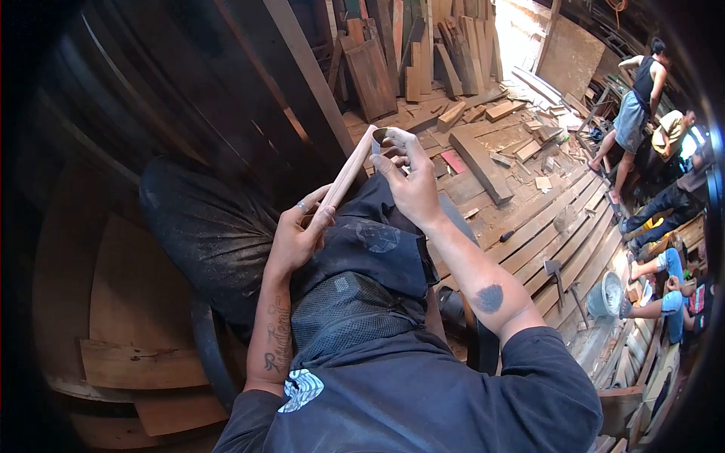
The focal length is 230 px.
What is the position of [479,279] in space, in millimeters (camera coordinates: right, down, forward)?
(170, 83, 317)

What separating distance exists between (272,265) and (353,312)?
0.142 m

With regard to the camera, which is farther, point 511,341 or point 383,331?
point 383,331

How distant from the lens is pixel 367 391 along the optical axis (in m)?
0.201

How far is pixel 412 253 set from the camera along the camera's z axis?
0.466 meters

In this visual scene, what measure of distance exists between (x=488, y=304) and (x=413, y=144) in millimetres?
266

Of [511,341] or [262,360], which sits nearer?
[511,341]

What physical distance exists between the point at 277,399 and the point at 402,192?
14.37 inches

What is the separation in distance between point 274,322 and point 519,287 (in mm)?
399

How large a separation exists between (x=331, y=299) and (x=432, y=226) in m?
0.197

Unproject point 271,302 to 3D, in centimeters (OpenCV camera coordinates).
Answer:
(-14.9, 12.1, 32.6)

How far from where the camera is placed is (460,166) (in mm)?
1288

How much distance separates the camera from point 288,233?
33.3cm

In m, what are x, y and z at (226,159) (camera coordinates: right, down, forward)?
(-0.511, -0.234, 0.704)

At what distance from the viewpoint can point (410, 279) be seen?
1.504ft

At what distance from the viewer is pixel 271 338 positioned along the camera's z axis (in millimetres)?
318

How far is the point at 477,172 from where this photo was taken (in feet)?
3.989

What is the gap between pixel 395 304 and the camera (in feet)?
1.320

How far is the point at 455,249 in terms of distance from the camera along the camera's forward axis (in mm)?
326

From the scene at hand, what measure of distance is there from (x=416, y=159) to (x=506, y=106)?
1818 millimetres
